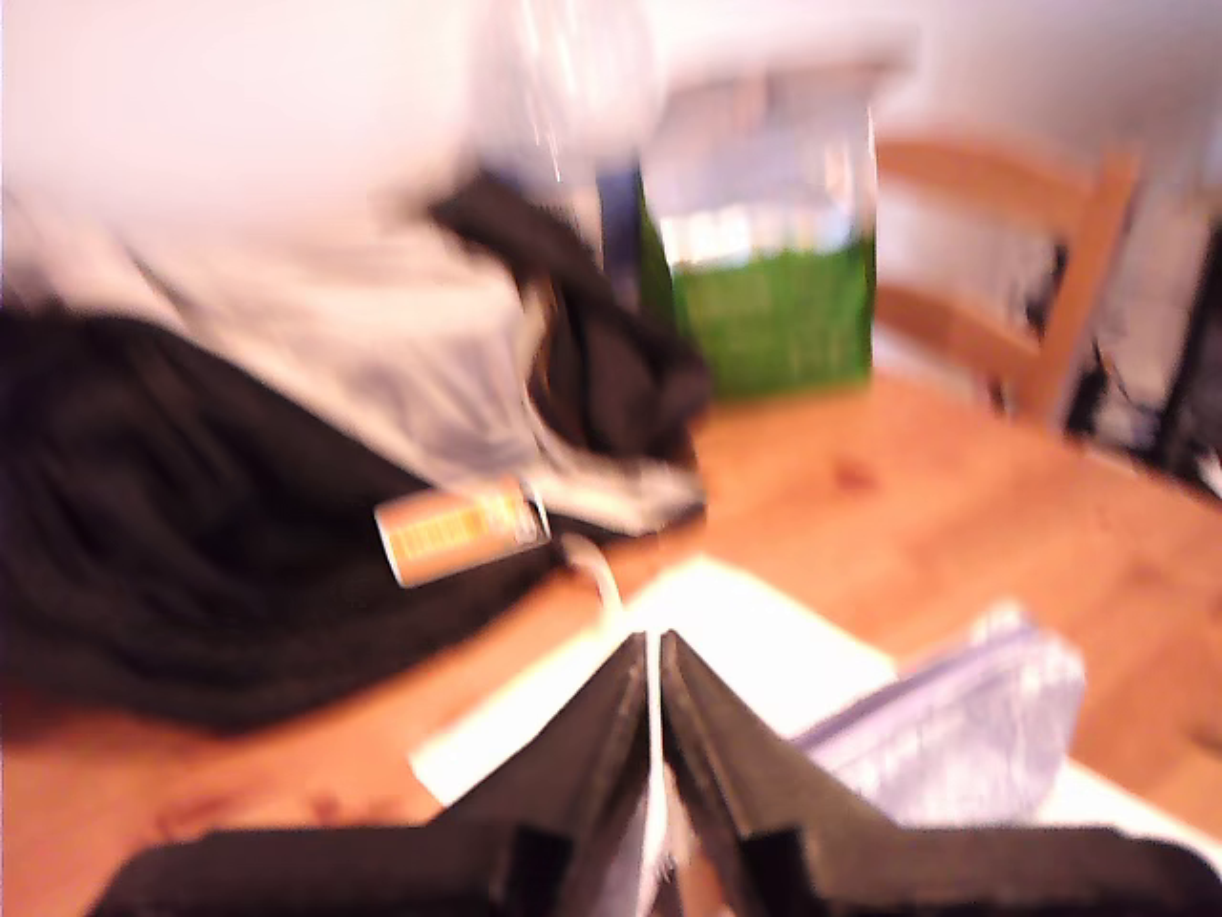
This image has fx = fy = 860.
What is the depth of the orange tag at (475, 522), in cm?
53.1
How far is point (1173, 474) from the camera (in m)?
1.196
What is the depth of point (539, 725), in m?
0.422
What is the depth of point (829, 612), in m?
0.485
